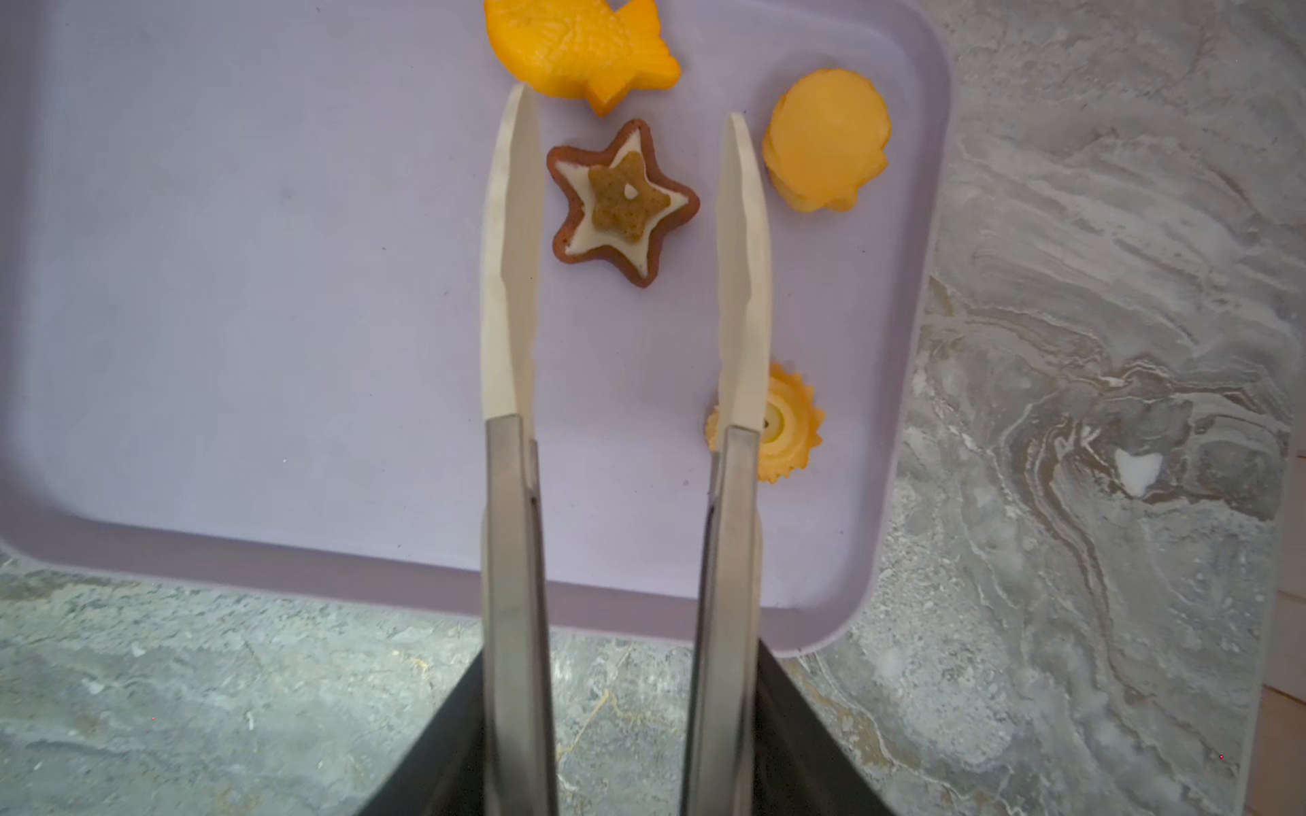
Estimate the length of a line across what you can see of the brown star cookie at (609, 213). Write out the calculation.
True size ≈ 4.6 cm
Opposite edges: (558, 231), (686, 187)
Apparent size = √((686 - 558)² + (231 - 187)²) = 135 px
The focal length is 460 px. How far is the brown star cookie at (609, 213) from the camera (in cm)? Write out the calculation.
Distance from the camera = focal length × true size / apparent size = 460 × 4.6 / 135 = 15.7 cm
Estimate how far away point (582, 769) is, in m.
0.177
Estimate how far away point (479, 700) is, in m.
0.063
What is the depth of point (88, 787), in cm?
16.3
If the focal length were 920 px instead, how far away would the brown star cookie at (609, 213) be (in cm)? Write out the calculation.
Distance from the camera = focal length × true size / apparent size = 920 × 4.6 / 135 = 31.3 cm
